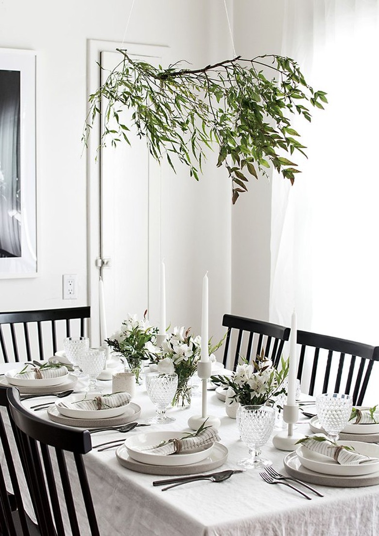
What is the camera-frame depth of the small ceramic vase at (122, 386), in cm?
222.5
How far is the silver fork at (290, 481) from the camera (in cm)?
153.2
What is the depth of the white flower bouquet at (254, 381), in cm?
182.3
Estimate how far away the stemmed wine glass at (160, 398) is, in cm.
189.9
